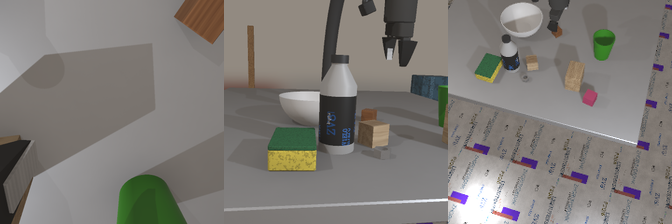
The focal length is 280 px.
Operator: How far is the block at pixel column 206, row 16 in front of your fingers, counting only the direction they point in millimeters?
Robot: The block at pixel column 206, row 16 is 124 mm ahead.
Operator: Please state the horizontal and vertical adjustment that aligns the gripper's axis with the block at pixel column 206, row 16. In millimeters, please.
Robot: That's 43 mm right and 40 mm up.
